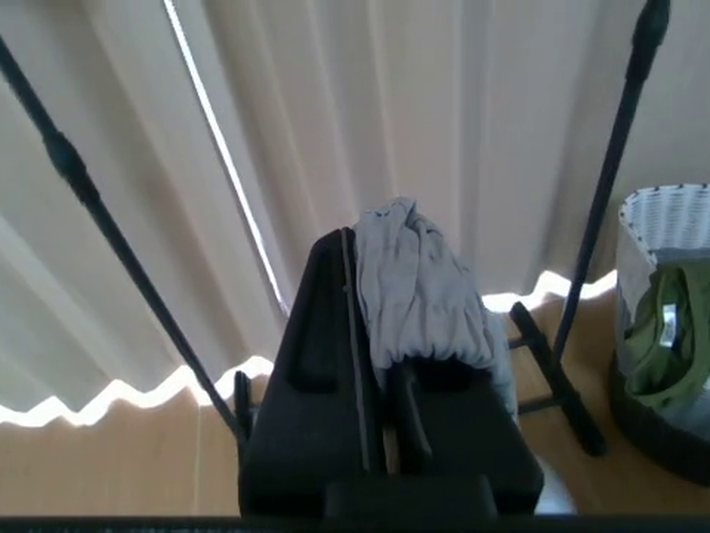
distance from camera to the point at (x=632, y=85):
654mm.
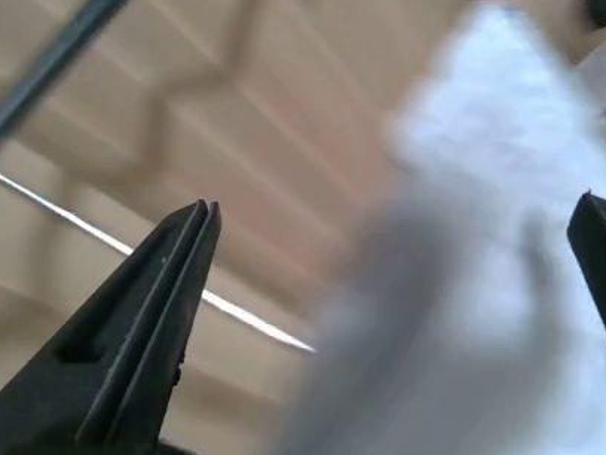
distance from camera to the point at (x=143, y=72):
593mm.
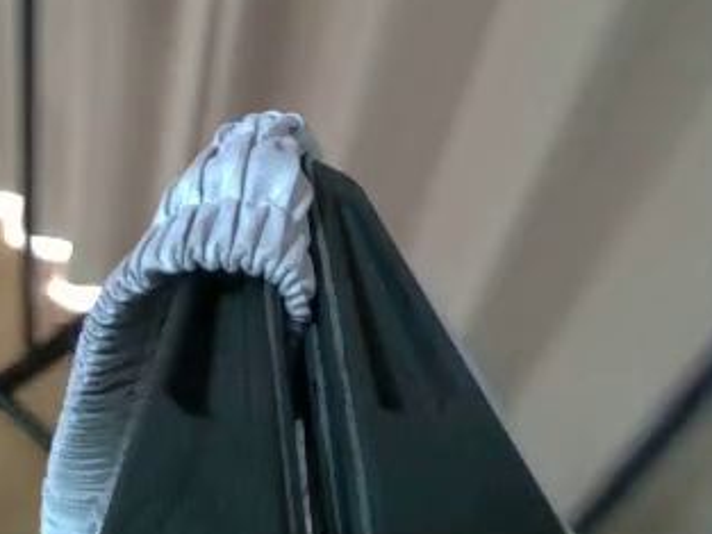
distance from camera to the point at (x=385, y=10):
731mm.
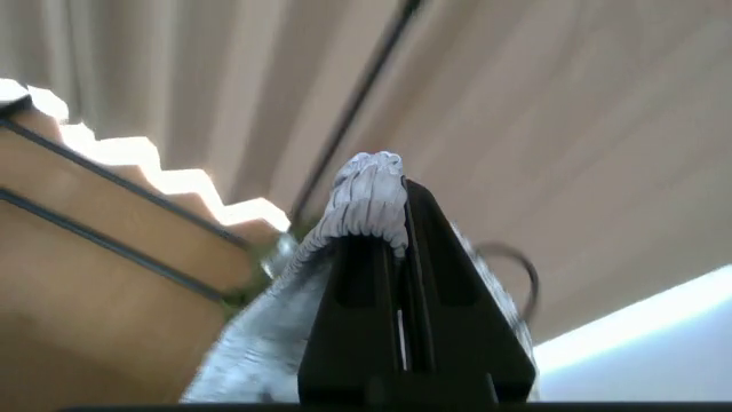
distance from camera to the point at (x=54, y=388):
627mm.
